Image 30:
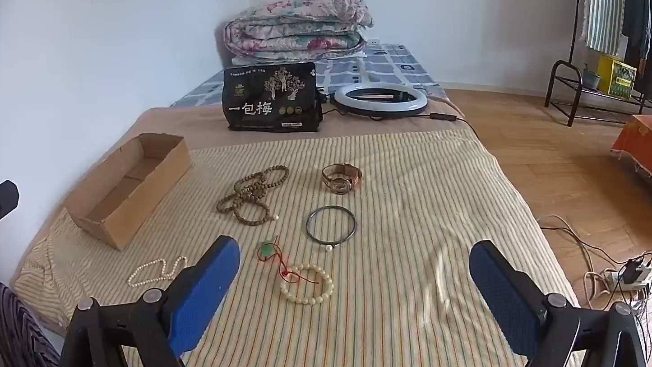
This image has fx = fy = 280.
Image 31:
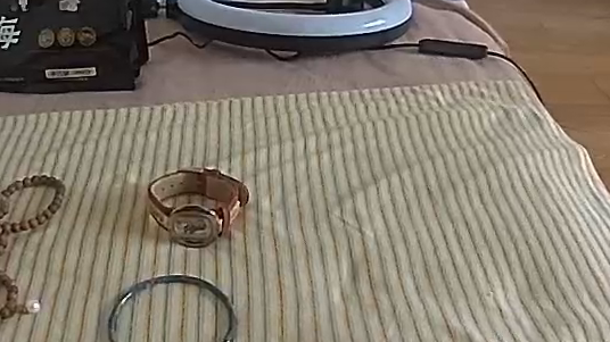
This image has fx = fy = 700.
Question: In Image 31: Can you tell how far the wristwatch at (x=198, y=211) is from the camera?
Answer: 42.6 centimetres from the camera.

